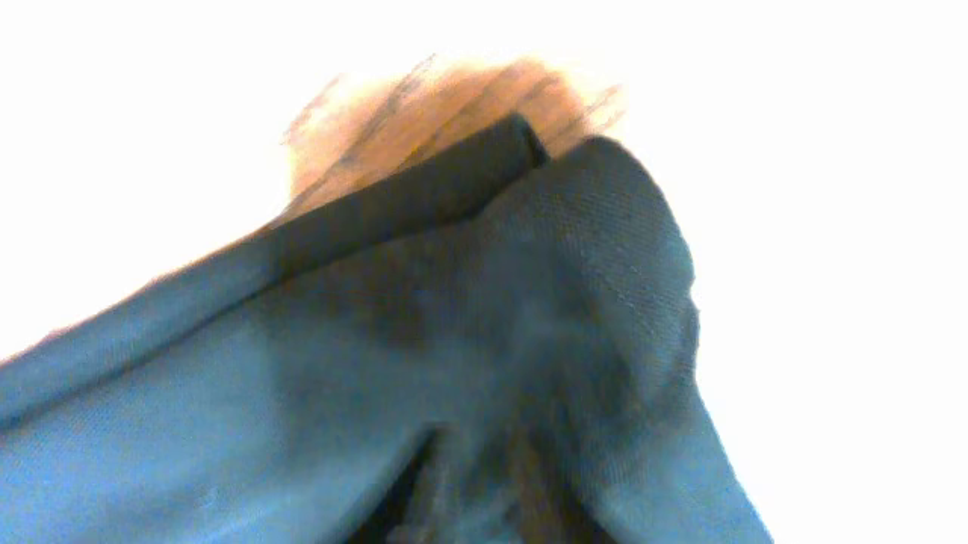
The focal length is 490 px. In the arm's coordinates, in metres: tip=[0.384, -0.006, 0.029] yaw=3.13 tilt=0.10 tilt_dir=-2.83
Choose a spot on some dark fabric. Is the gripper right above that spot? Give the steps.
Dark fabric: pixel (462, 309)
Spot straight below the gripper: (468, 365)
Offset right in the image ~ -0.001 m
Offset up in the image ~ 0.015 m
Image right, in the arm's axes = (cos(yaw), sin(yaw)) = (cos(3.13), sin(3.13)) = (-1.000, 0.012)
Image up, in the arm's axes = (-sin(yaw), cos(yaw)) = (-0.012, -1.000)
Move = offset right * image right + offset up * image up = -0.001 * (-1.000, 0.012) + 0.015 * (-0.012, -1.000) = (0.001, -0.015) m
New position = tip + move = (0.384, -0.006) + (0.001, -0.015) = (0.385, -0.021) m
Distance to move = sqrt(0.001**2 + (-0.015)**2) = 0.015 m
Lined up (within 0.02 m)? 0.015 < 0.02, so yes
